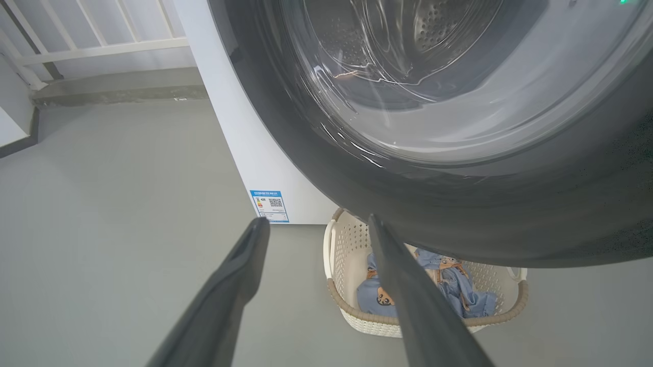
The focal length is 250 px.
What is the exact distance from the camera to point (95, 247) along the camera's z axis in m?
0.58

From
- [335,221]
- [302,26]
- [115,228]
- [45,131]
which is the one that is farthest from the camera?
[45,131]

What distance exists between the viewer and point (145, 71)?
1124 mm

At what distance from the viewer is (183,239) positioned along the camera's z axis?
0.58 m

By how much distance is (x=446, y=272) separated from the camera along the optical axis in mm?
397

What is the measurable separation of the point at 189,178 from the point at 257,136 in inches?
17.00

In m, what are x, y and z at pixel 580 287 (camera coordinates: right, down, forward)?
(0.477, 0.205, 0.446)

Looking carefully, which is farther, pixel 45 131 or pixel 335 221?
pixel 45 131

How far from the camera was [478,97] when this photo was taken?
0.36 m

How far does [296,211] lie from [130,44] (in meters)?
1.06

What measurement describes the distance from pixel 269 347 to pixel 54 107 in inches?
58.75

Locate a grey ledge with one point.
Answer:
(117, 85)

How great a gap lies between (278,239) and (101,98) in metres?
1.12

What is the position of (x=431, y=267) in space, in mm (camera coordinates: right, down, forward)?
(169, 143, 401)

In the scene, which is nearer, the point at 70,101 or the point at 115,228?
the point at 115,228

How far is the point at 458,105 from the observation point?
374mm

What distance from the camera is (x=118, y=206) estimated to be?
67.1 centimetres

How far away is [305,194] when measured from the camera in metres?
0.51
